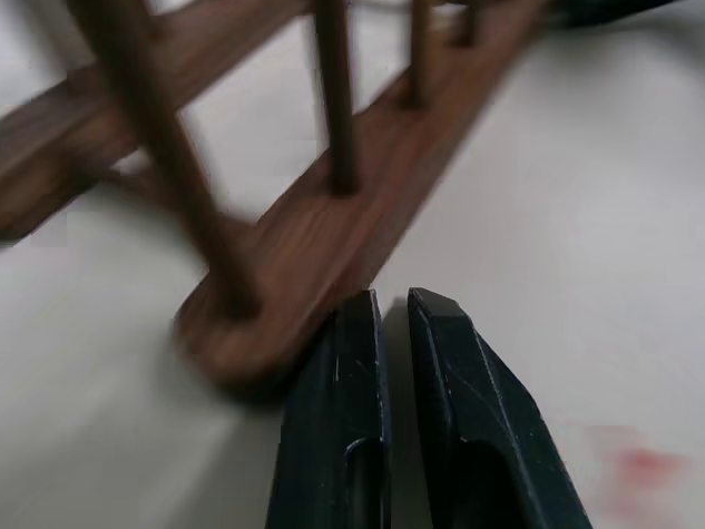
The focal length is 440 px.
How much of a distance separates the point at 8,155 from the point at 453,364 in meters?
0.142

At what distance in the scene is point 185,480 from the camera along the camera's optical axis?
78 mm

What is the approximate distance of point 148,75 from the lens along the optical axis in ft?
0.187

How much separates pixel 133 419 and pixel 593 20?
0.207 metres

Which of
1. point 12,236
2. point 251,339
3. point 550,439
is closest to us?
point 550,439

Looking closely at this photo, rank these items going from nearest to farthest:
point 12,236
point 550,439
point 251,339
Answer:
point 550,439 < point 251,339 < point 12,236

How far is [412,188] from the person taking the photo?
0.369ft

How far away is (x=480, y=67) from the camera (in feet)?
0.466

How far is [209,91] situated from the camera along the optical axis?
0.165 m

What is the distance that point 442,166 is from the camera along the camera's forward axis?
12.4cm

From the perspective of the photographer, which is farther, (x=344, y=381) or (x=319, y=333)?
(x=319, y=333)

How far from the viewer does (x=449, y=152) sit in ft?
0.414

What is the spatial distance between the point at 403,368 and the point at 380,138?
6.2cm

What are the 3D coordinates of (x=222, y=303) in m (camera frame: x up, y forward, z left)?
(-0.008, 0.086, 0.025)

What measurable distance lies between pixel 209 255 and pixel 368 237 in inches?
1.44

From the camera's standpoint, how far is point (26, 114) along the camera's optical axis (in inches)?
5.54

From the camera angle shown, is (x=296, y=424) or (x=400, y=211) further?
(x=400, y=211)

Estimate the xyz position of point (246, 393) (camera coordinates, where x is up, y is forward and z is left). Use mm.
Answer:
(-25, 84, 20)

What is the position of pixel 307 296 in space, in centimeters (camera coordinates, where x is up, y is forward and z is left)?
(-0.6, 8.7, 0.9)

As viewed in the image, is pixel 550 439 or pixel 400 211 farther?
pixel 400 211

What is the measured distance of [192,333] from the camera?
8.7 centimetres

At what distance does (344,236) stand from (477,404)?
0.048m
